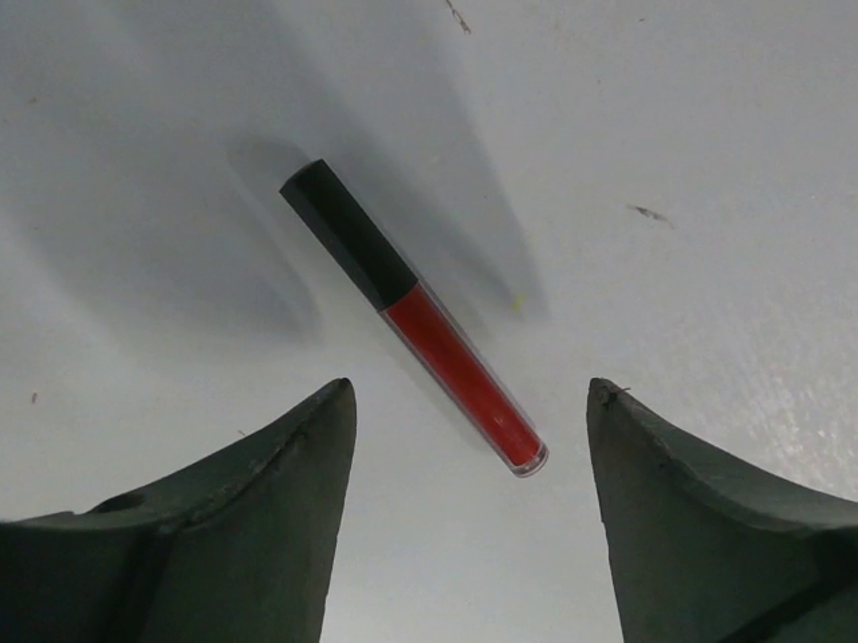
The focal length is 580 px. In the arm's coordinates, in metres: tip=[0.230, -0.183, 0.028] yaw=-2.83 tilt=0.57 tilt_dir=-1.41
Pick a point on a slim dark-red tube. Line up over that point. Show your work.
Slim dark-red tube: pixel (416, 318)
Going straight down, the gripper lands at: (466, 374)
Error right in the picture ≈ -0.012 m
Error up in the picture ≈ 0.018 m
Picture right, in the arm's axes = (cos(yaw), sin(yaw)) = (cos(-2.83), sin(-2.83)) = (-0.952, -0.307)
Picture up, in the arm's axes = (-sin(yaw), cos(yaw)) = (0.307, -0.952)
Move = error right × picture right + error up × picture up = -0.012 × (-0.952, -0.307) + 0.018 × (0.307, -0.952) = (0.017, -0.013) m
Goal = tip + move = (0.230, -0.183) + (0.017, -0.013) = (0.247, -0.196) m
Distance to move = √(0.017² + (-0.013)²) = 0.021 m
Lined up before moving (within 0.02 m)? 0.021 ≥ 0.02, so no
